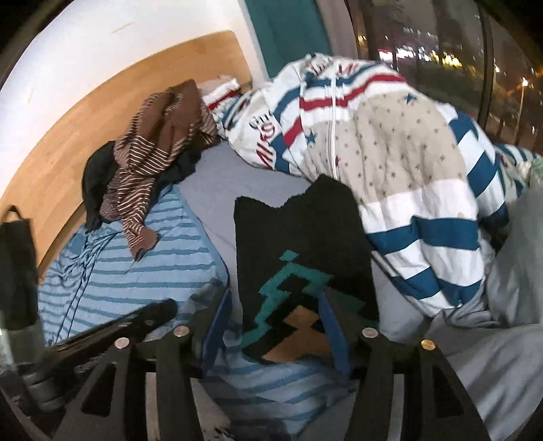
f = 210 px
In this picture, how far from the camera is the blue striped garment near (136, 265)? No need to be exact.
Its depth is about 446 millimeters.
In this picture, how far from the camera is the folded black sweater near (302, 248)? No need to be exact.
Its depth is about 268 millimeters.
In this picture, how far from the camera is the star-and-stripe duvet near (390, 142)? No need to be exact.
Its depth is about 248 millimeters.
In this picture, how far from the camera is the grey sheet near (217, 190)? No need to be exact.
Its depth is about 531 millimeters.
